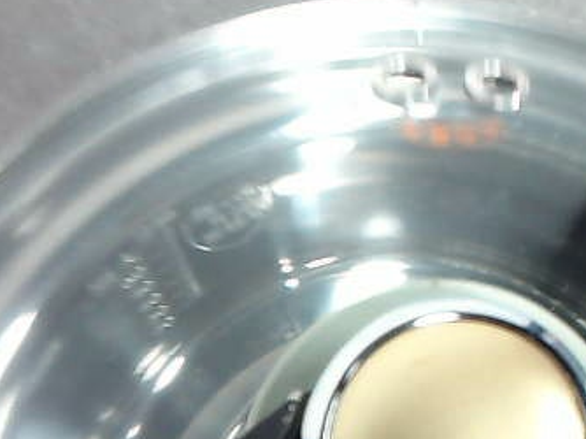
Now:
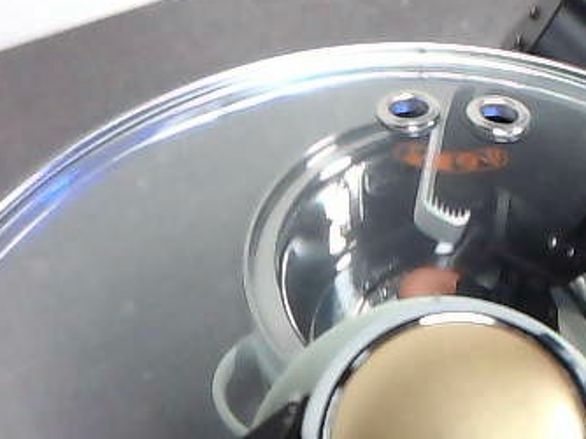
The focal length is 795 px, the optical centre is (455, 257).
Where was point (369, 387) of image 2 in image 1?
moved
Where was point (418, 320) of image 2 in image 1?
moved
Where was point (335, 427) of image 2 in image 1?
moved
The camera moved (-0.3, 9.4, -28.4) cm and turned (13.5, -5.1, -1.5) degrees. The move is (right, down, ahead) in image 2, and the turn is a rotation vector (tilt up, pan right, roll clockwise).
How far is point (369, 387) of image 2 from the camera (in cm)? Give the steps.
Same point in image 1: it moved, so can't triangulate
Estimated depth ≈ 11.0 cm
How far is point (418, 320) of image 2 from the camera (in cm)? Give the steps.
Same point in image 1: it moved, so can't triangulate
Estimated depth ≈ 11.7 cm
